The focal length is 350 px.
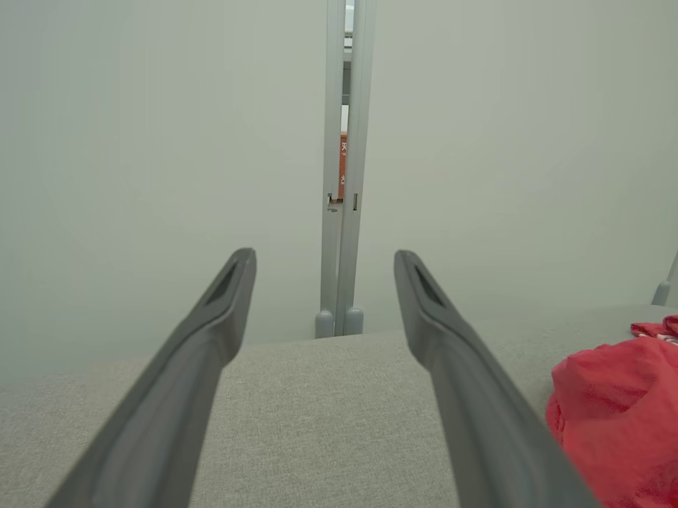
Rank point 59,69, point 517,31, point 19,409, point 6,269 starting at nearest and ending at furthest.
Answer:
point 19,409 → point 59,69 → point 6,269 → point 517,31

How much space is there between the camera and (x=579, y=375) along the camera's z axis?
0.29m

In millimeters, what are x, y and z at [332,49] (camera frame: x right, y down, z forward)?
(-11, -351, 575)

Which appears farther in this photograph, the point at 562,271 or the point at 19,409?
the point at 562,271

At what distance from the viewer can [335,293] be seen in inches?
29.60

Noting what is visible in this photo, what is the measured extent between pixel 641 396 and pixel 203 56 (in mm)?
660

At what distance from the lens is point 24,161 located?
0.51 metres

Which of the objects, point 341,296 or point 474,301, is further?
point 474,301

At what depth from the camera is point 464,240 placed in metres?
0.78

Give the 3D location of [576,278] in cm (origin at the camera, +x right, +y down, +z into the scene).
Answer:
(60.9, 6.2, 91.8)

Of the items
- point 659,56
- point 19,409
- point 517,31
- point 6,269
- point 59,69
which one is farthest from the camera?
point 659,56

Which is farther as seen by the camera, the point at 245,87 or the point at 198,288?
the point at 198,288

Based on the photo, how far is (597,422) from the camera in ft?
0.87

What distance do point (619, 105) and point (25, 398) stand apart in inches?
45.02

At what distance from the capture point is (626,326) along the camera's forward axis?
52.3 centimetres

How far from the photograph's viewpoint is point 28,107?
48.2 centimetres

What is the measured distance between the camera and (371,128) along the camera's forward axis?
642 millimetres

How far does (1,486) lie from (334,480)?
262mm

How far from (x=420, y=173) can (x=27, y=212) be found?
0.72m

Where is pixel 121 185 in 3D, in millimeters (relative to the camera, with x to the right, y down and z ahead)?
(-376, -118, 560)

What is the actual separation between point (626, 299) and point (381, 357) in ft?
3.15

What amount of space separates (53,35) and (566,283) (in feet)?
3.88

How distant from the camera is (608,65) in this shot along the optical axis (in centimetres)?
72.3
